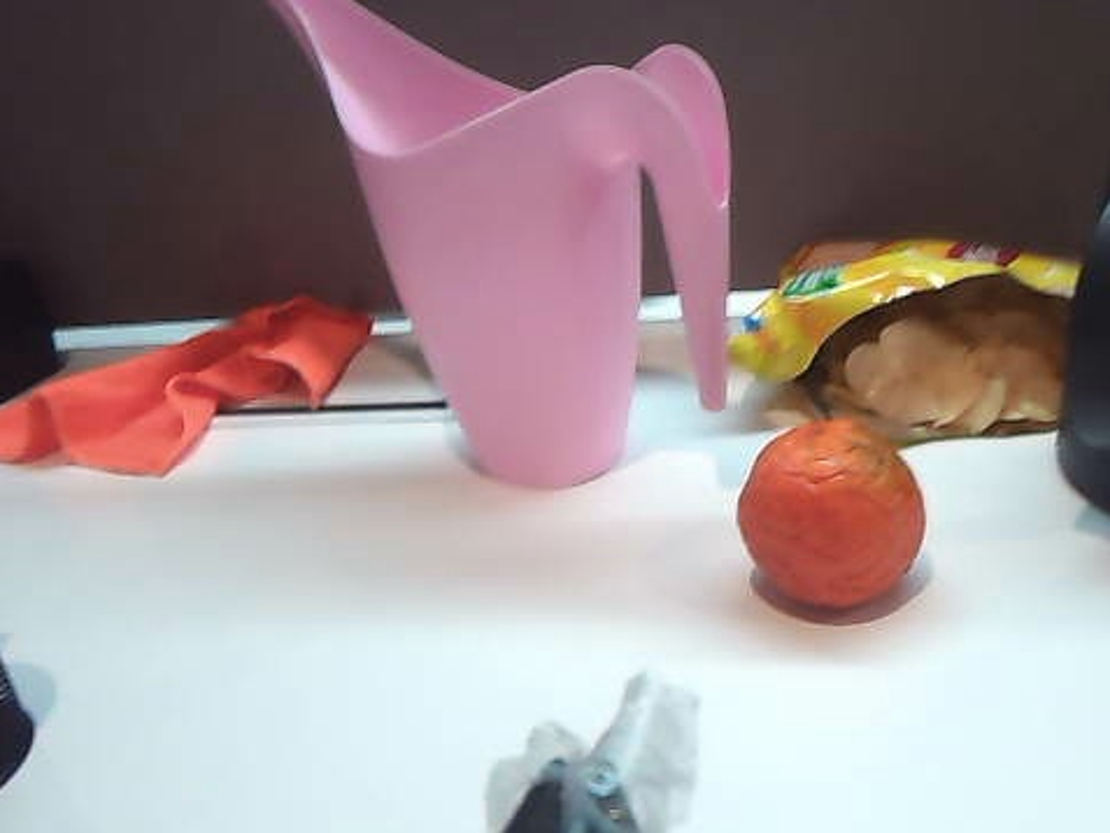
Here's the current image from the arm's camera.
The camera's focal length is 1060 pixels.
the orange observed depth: 0.397 metres.
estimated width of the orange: 0.072 metres.
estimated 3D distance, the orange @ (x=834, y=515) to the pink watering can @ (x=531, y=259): 0.184 metres.
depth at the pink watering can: 0.481 metres.
